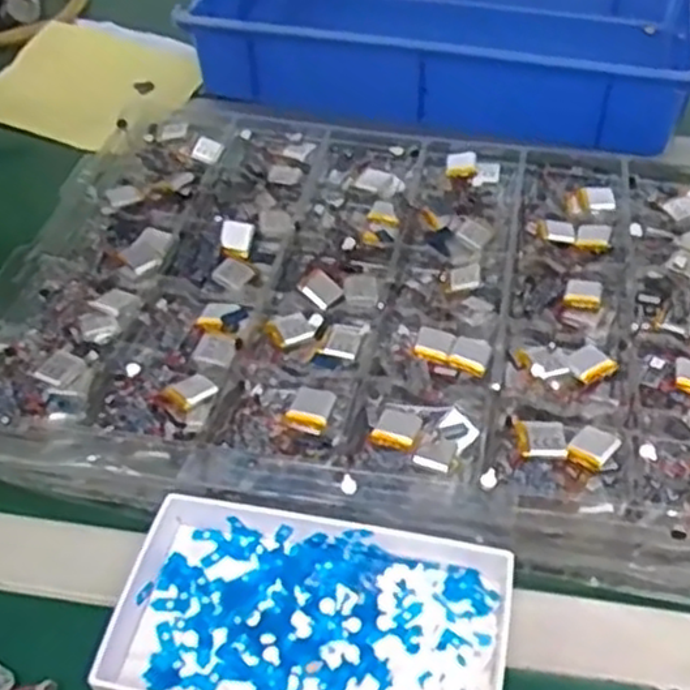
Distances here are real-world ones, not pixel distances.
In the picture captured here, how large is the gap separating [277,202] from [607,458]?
0.286 metres

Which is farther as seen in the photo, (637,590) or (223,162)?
(223,162)

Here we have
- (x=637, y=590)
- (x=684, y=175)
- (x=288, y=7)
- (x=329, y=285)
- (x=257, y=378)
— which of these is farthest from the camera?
(x=288, y=7)

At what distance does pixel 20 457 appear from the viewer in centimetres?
47.1

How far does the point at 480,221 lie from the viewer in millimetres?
575

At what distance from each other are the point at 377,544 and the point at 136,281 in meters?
0.226

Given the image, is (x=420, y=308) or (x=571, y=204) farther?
(x=571, y=204)

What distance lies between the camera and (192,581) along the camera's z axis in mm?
440

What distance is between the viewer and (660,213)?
0.573m

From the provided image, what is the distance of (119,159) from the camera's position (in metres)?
0.628

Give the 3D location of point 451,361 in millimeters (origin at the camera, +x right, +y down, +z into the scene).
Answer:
(59, 9, 481)

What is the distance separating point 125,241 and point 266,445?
0.200 m

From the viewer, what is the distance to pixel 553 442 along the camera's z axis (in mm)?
430

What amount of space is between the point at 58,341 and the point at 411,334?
0.201 metres

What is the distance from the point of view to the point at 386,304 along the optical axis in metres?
0.509

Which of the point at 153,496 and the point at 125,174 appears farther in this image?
the point at 125,174

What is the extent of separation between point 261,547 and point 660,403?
0.722 ft

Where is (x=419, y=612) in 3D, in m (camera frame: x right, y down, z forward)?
(0.036, 0.128, 0.420)

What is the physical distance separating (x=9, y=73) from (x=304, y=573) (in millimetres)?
631

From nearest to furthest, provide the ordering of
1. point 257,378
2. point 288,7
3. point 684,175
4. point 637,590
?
point 637,590
point 257,378
point 684,175
point 288,7

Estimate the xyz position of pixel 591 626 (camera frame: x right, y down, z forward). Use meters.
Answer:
(0.119, 0.136, 0.420)

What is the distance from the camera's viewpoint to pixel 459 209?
0.581 m

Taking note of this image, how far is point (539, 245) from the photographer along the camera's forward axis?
1.833 ft
